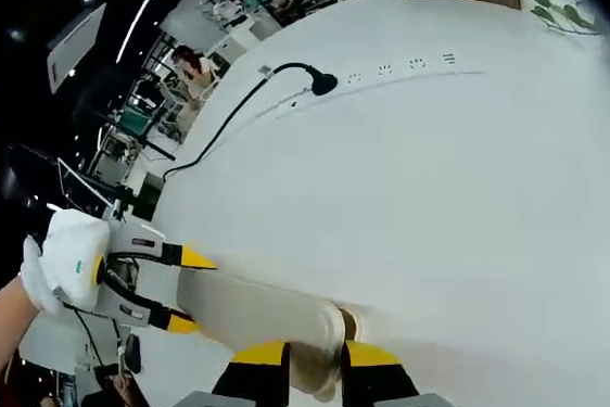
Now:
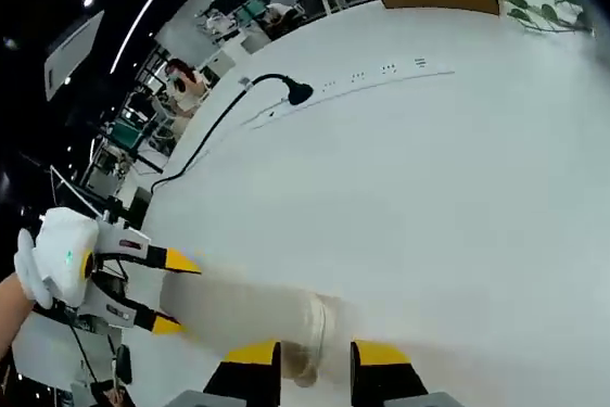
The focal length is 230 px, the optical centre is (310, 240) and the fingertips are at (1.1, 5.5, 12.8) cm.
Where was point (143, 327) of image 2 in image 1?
[158, 326]
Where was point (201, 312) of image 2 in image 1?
[219, 310]
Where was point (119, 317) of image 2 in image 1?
[133, 317]
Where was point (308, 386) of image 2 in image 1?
[318, 386]
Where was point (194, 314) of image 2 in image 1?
[212, 312]
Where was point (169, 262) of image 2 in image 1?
[185, 259]
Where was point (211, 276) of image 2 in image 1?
[228, 271]
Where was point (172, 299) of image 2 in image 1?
[188, 296]
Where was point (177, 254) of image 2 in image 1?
[193, 251]
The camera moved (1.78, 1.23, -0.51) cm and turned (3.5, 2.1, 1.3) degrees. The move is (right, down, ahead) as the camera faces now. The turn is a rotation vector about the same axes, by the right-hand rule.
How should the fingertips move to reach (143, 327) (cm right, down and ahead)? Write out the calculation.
Match in image 1: (158, 326)
Lens distortion: too large to triangulate
Depth: about 18.3 cm
Right of the camera: about -17.7 cm
Down from the camera: about 9.2 cm
Offset = (right, down, depth) - fingertips = (-17.7, 9.2, 18.3) - (1.1, 5.5, 12.8) = (-18.8, 3.7, 5.5) cm
Between the fingers? no
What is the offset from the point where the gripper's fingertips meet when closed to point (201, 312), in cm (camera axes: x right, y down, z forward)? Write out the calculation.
Match in image 1: (219, 310)
Lens distortion: significant, but it mostly cancels in the depth
Corrected for the turn = (219, 310) rotated by (-3.5, -2.1, -1.3) degrees = (209, 329)
Shift in y = 329 - 312 = 17 px
Pixels from centre = 329 - 240 = 89 px
Depth = (focal length * move down - pixels from centre * move ahead) / shift = (230 * 1.23 - 89 * (-0.51)) / 17 = (282.9 - (-45.39)) / 17 = 328.29 / 17 = 19.3 cm
Right of the camera: about -10.4 cm
Down from the camera: about 6.8 cm
Offset = (right, down, depth) - fingertips = (-10.4, 6.8, 19.3) - (1.1, 5.5, 12.8) = (-11.5, 1.3, 6.5) cm
Between the fingers? no
